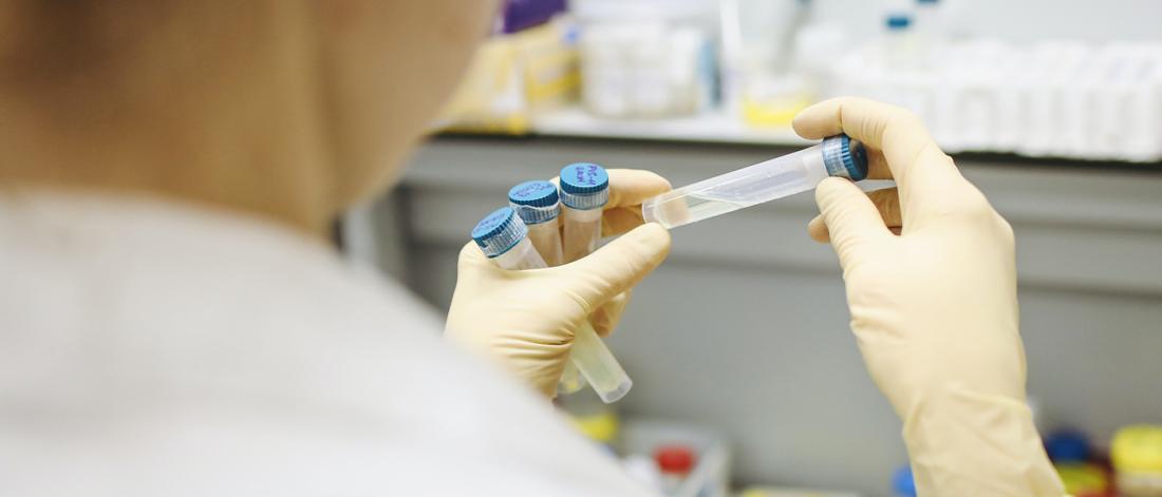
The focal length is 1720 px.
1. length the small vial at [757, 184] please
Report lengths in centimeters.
The real-world length of the small vial at [757, 184] comes to approximately 9.9 cm.
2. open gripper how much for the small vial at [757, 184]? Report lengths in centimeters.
The span of the small vial at [757, 184] from edge to edge is 1.6 cm.
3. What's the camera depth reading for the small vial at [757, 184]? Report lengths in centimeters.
From the viewpoint of this photo, the small vial at [757, 184] is 73.0 cm away.
